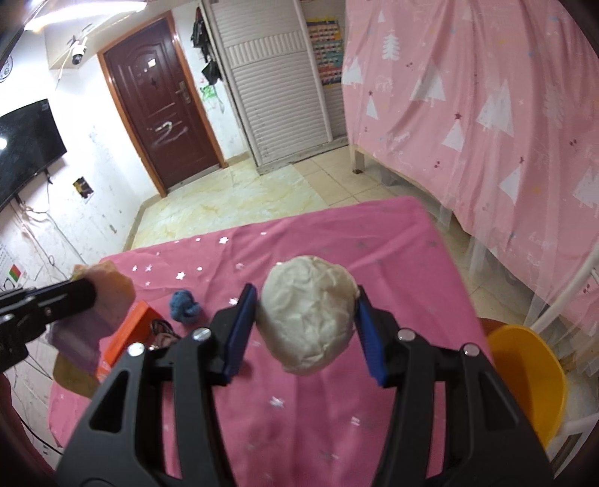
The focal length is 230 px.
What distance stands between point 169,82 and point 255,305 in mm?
2678

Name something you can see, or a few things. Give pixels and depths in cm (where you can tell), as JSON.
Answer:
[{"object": "pink star-print tablecloth", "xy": [393, 244], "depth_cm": 22.0}, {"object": "yellow bin", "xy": [524, 375]}, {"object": "sock", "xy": [112, 296], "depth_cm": 10.1}, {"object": "blue yarn ball", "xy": [185, 305], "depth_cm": 18.9}, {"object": "orange box", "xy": [127, 333], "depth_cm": 17.4}, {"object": "crumpled white paper ball", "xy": [309, 318], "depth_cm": 9.2}]

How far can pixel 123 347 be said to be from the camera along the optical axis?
0.541 feet

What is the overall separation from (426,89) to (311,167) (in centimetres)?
128.1

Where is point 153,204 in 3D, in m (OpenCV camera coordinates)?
(-1.793, -0.373, 2.310)

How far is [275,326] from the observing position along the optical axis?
97 mm

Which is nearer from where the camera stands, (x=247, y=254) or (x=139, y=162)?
(x=247, y=254)

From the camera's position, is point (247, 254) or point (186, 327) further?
point (247, 254)

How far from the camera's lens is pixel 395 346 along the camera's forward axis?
0.236 ft

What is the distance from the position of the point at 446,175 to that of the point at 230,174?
202.0 cm

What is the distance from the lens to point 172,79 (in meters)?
1.698

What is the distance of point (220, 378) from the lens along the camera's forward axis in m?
0.063

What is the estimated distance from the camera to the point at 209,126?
83.51 inches

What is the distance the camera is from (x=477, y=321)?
141 millimetres

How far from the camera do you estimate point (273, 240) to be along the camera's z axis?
262mm

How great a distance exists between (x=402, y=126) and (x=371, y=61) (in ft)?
1.470

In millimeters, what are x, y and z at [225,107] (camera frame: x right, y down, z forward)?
(-820, -1333, 2029)

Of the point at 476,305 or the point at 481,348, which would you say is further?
the point at 476,305
